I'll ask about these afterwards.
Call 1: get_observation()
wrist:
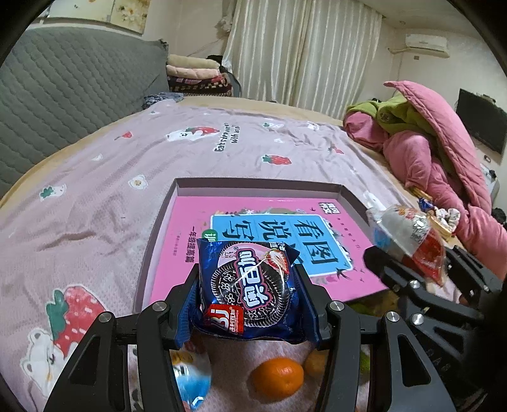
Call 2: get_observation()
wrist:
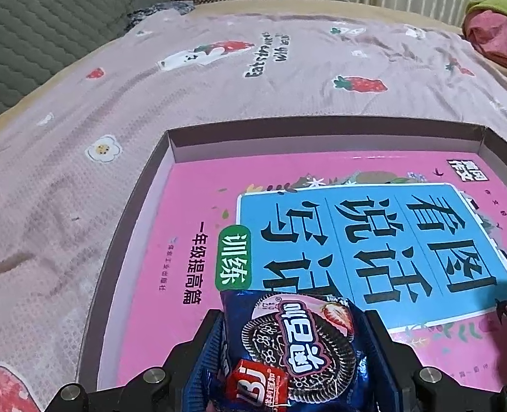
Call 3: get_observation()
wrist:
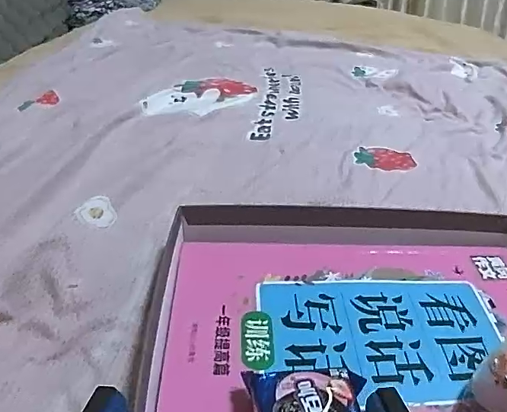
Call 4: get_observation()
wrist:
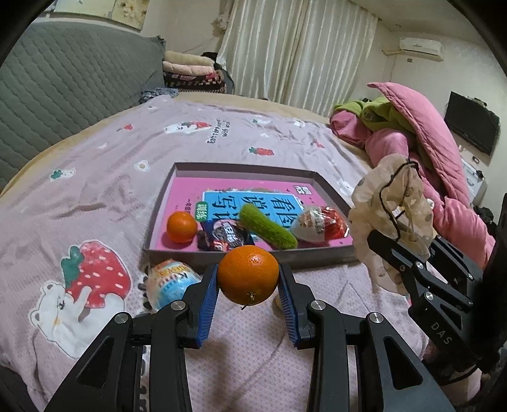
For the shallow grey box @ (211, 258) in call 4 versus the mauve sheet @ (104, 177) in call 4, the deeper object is the mauve sheet.
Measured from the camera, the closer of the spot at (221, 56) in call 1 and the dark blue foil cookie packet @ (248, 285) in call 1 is the dark blue foil cookie packet @ (248, 285) in call 1.
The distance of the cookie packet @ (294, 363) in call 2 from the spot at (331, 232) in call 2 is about 106 millimeters.
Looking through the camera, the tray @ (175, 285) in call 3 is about 326 millimeters away.
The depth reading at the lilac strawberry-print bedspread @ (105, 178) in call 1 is 299 millimeters.
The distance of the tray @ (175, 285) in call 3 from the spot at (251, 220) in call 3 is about 85 millimeters.
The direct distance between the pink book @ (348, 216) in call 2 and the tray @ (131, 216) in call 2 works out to 135 millimeters.
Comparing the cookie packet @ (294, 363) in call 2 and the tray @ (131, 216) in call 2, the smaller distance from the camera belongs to the cookie packet.
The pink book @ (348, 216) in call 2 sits 184 millimeters from the camera.
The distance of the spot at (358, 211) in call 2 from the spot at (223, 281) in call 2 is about 97 millimeters.
